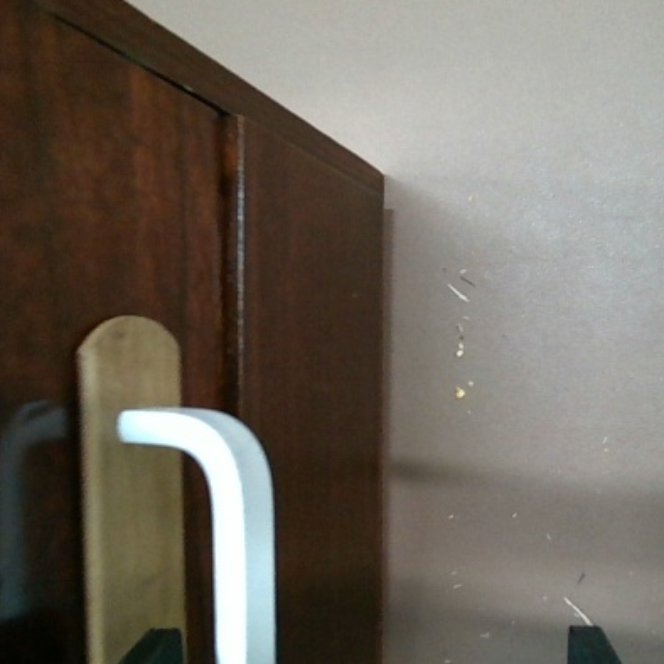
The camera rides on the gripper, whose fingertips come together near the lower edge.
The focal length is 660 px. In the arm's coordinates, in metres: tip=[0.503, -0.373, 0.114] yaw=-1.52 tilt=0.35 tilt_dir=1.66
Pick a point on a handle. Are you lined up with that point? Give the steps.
Handle: pixel (236, 582)
Where the gripper would land: (491, 521)
Offset right in the image ≈ -0.017 m
Offset up in the image ≈ 0.029 m (measured parallel to the ground, though from here the point appears below the landing spot)
Image right, in the arm's axes = (cos(yaw), sin(yaw)) = (cos(-1.52), sin(-1.52)) = (0.051, -0.999)
Image up, in the arm's axes = (-sin(yaw), cos(yaw)) = (0.999, 0.051)
Move = offset right × image right + offset up × image up = -0.017 × (0.051, -0.999) + 0.029 × (0.999, 0.051) = (0.028, 0.018) m
Target = tip + move = (0.503, -0.373) + (0.028, 0.018) = (0.531, -0.355) m
Distance to move = √(0.028² + 0.018²) = 0.033 m
Lined up (within 0.02 m)? 0.033 ≥ 0.02, so no
